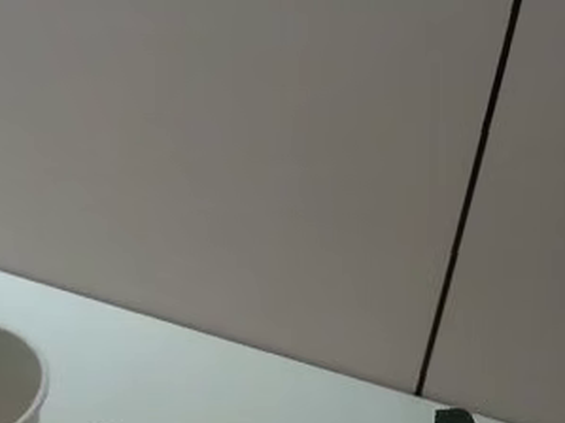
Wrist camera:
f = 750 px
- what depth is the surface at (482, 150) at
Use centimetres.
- 43.0 cm
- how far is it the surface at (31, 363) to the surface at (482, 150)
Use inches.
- 10.6 in
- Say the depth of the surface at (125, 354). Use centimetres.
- 50.7 cm
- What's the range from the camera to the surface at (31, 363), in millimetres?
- 313 mm
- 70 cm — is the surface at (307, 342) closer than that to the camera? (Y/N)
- Y
